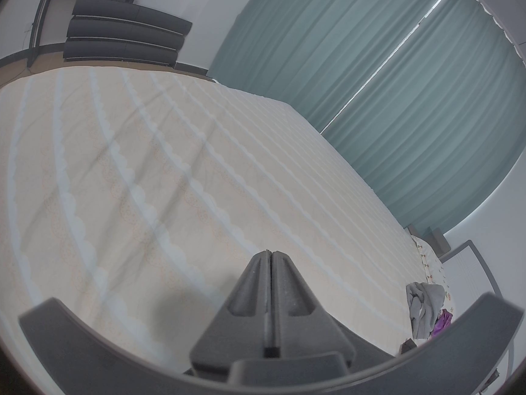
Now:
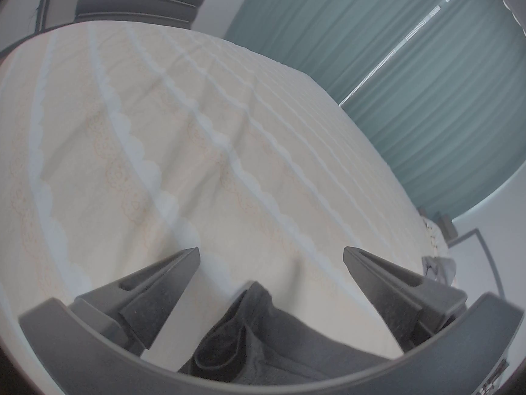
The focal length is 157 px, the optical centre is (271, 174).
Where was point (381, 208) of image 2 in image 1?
[352, 249]
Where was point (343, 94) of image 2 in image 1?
[325, 120]
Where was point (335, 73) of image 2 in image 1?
[317, 100]
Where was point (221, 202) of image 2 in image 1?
[144, 278]
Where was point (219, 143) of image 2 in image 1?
[149, 217]
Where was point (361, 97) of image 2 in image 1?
[343, 121]
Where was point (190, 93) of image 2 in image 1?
[131, 160]
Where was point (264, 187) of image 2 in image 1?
[190, 259]
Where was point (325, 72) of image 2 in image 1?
[306, 99]
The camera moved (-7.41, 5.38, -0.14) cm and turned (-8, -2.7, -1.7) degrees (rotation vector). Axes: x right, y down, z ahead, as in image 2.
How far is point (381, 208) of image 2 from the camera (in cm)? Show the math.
In image 1: (352, 249)
Lens distortion: too large to triangulate
Depth ≈ 35.0 cm
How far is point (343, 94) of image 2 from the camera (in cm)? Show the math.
In image 1: (325, 120)
Lens distortion: too large to triangulate
Depth ≈ 121.5 cm
